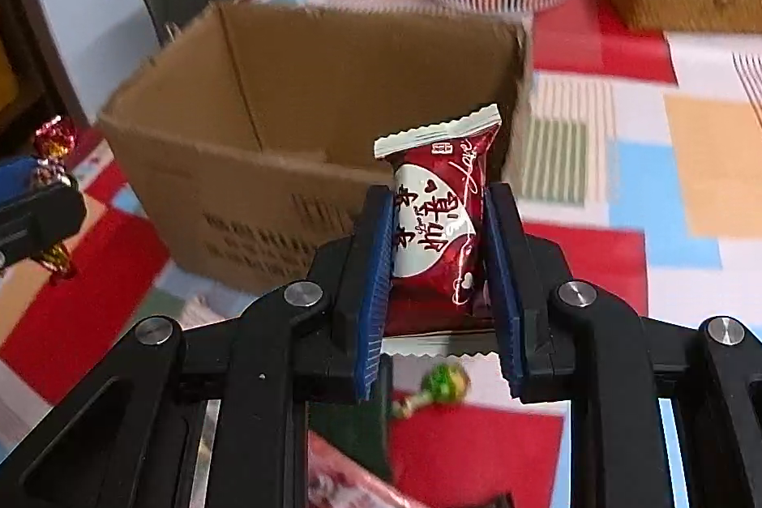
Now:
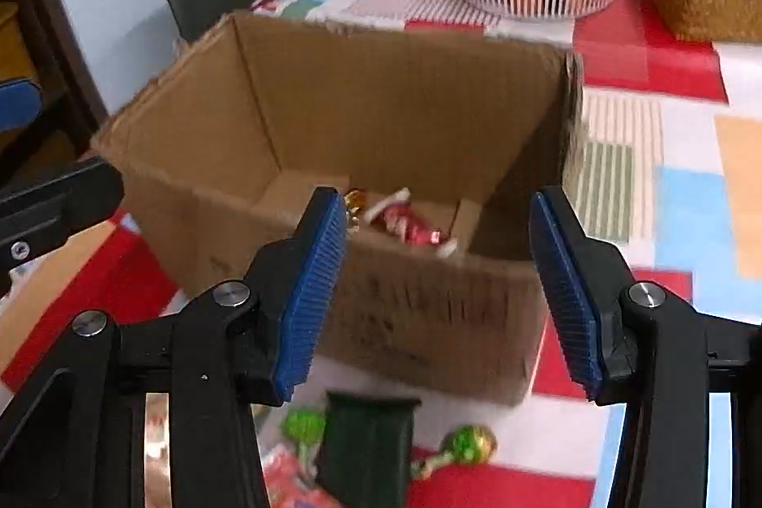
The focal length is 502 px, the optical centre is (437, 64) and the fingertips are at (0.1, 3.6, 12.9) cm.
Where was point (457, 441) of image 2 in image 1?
[434, 380]
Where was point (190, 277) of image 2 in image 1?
[184, 236]
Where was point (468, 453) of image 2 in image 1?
[445, 390]
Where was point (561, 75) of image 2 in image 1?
[513, 45]
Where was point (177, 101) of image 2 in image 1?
[171, 77]
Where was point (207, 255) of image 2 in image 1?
[202, 212]
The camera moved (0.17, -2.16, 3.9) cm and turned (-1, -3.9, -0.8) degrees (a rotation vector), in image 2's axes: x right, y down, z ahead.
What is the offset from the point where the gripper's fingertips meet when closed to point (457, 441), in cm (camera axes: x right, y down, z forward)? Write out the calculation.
Match in image 1: (434, 380)
Lens distortion: too large to triangulate
Estimated depth: about 20.2 cm
Right of the camera: about 1.0 cm
Down from the camera: about 19.2 cm
From the fingertips = (right, down, depth) - fingertips = (1.0, 19.2, 20.2) - (0.1, 3.6, 12.9) = (0.9, 15.6, 7.3) cm
Would closing now pinch that exact spot? no
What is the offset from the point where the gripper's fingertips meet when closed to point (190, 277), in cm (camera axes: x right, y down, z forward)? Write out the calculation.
Match in image 1: (184, 236)
Lens distortion: too large to triangulate
Estimated depth: about 25.7 cm
Right of the camera: about -15.0 cm
Down from the camera: about 12.9 cm
From the fingertips = (right, down, depth) - fingertips = (-15.0, 12.9, 25.7) - (0.1, 3.6, 12.9) = (-15.1, 9.3, 12.8) cm
Would closing now pinch that exact spot? no
